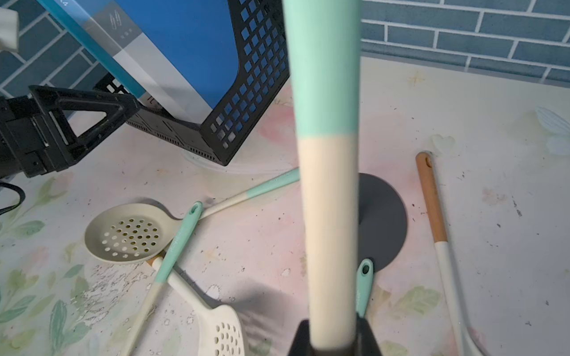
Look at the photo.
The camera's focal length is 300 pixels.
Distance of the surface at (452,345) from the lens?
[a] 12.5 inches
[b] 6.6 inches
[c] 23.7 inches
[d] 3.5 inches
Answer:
[a] 12.5 inches
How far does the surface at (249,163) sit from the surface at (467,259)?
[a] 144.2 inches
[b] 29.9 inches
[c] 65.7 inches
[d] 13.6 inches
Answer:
[d] 13.6 inches
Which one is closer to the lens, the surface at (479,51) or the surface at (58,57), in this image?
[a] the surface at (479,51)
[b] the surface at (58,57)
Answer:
[a] the surface at (479,51)
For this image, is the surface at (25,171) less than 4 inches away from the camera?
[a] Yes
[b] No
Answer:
[b] No
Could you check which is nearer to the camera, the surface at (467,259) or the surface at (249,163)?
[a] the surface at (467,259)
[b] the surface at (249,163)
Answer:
[a] the surface at (467,259)
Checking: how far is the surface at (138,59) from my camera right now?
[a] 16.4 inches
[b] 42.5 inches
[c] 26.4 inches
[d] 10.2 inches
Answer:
[a] 16.4 inches
